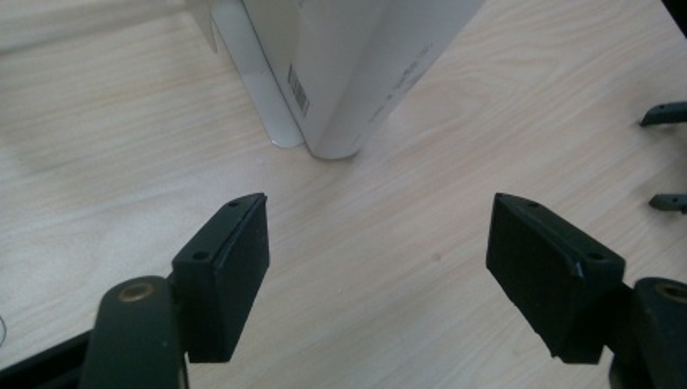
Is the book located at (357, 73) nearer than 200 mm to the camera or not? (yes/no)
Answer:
Yes.
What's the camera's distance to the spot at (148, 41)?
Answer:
Roughly 214 mm.
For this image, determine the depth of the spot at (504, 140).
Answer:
Roughly 274 mm.
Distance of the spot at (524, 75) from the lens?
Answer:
Roughly 299 mm.
